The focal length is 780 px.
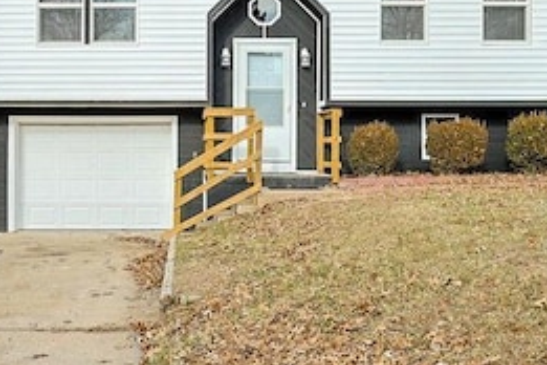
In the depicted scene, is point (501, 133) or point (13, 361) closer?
point (13, 361)

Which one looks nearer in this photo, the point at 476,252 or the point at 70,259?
the point at 476,252

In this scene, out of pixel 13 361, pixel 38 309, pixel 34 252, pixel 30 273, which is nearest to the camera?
pixel 13 361

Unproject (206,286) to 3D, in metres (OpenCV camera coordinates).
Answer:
(-0.66, 0.99, 7.51)

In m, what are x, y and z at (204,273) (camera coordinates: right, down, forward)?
(-0.73, 0.94, 8.05)

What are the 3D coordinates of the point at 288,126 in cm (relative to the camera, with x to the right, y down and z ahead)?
(23, -100, 1407)

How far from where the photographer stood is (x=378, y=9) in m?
14.0

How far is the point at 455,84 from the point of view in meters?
14.1

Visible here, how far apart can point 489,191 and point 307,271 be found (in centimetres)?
402

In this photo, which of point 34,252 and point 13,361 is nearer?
point 13,361

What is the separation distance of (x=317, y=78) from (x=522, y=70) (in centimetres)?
358

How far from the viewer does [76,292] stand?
8.41 m

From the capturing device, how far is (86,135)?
1397cm

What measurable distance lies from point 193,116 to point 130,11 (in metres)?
2.18

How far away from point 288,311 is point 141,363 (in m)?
1.20

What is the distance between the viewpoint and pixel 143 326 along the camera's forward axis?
682cm

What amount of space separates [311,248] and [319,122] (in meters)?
5.93

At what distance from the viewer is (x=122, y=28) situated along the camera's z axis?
13.6 m

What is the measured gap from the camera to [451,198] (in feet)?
31.7

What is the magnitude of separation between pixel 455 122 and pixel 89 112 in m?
6.44

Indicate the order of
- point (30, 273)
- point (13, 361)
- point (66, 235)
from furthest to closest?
point (66, 235) > point (30, 273) > point (13, 361)

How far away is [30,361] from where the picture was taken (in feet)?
19.2

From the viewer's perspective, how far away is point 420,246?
722 cm
